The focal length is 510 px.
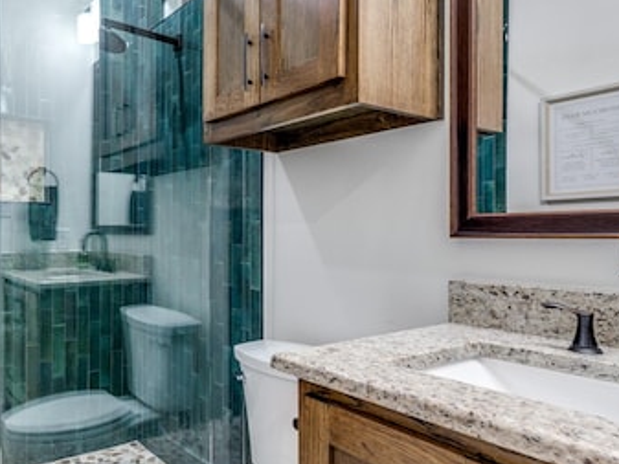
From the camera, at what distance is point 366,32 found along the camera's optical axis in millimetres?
1125

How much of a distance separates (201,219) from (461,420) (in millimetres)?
1357

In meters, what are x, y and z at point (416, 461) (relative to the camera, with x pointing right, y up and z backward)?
(0.13, -0.31, -0.73)

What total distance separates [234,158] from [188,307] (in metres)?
0.58

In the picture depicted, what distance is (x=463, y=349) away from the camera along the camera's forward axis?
1064 millimetres

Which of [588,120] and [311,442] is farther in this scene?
[588,120]

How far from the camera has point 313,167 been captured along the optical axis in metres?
1.63

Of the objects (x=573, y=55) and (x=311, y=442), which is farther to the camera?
(x=573, y=55)

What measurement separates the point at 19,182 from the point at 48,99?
281 mm

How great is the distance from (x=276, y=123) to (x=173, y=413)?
115 centimetres

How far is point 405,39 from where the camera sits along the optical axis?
4.00 feet

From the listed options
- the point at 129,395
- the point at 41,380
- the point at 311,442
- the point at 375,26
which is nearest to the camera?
the point at 311,442

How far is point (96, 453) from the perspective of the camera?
157 centimetres

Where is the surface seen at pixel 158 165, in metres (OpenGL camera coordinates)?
(-0.55, 0.24, -1.75)

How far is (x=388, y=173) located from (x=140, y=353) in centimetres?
103

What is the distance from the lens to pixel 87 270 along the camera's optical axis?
1.54 metres

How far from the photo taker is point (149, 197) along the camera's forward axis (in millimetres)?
1709

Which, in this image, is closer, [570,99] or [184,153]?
[570,99]

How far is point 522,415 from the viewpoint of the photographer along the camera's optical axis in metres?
0.67

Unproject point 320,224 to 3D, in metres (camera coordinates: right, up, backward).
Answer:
(0.02, 0.02, -1.62)

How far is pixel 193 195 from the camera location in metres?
1.84

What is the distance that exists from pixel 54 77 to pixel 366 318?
3.89ft

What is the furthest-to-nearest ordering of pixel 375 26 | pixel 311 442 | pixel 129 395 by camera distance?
1. pixel 129 395
2. pixel 375 26
3. pixel 311 442
